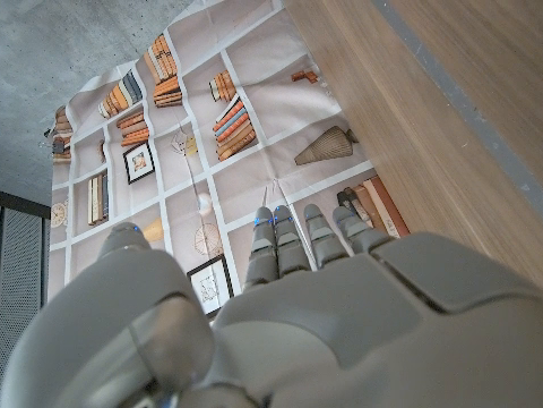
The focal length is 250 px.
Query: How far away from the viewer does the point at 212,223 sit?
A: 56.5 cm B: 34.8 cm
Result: A
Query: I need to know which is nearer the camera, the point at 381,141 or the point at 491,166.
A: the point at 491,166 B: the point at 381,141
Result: A
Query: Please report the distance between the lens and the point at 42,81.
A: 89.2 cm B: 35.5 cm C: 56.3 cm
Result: A
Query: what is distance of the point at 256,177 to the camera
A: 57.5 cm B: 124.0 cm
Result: A
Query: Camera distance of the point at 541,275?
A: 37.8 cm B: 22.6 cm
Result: B
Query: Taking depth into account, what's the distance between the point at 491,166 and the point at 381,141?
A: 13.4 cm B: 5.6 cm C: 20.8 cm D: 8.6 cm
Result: C
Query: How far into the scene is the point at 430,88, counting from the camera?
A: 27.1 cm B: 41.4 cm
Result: A
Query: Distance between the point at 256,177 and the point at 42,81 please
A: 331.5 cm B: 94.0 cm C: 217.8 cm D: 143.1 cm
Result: B
